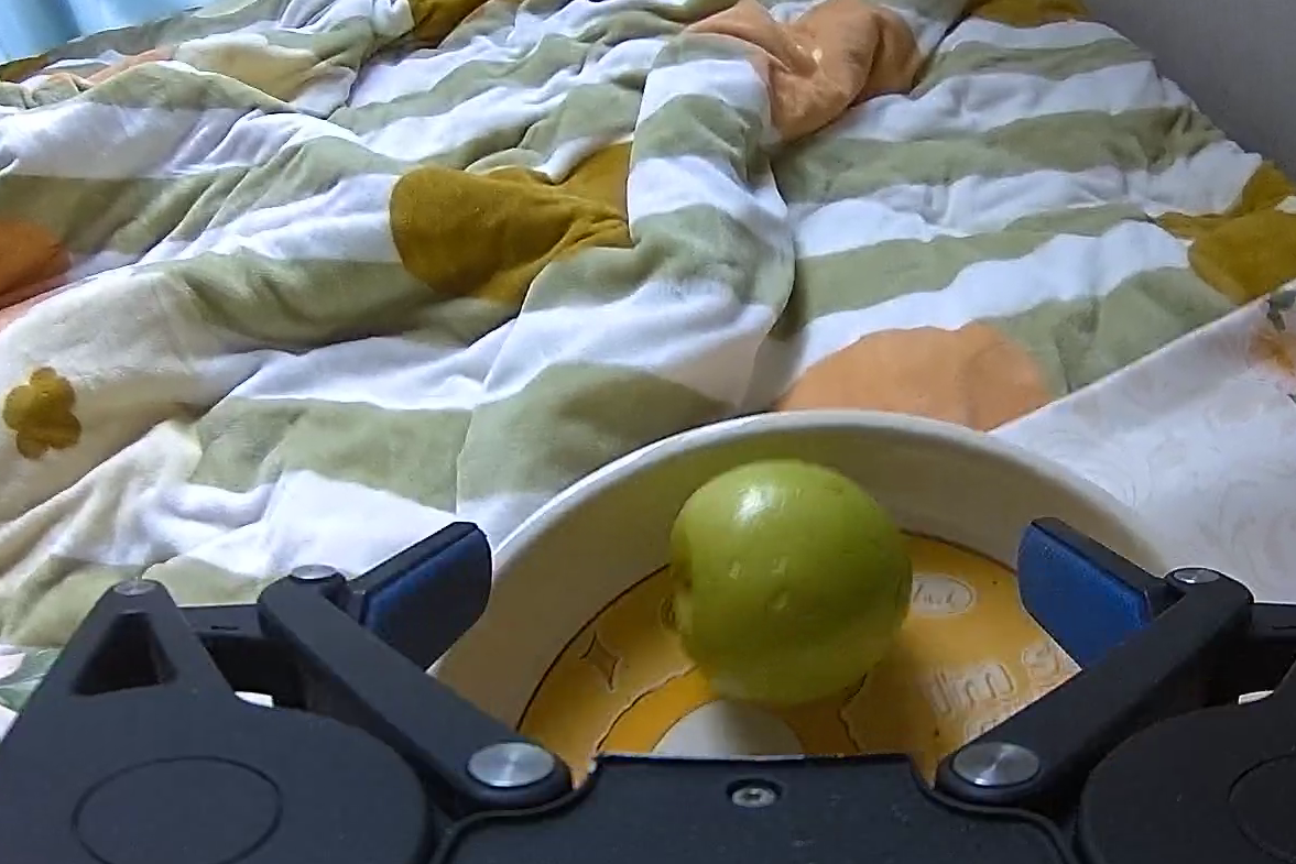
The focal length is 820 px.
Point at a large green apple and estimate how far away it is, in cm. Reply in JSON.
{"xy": [787, 569], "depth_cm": 15.4}
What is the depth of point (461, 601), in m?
0.127
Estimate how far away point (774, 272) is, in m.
0.517
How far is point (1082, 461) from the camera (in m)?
0.250
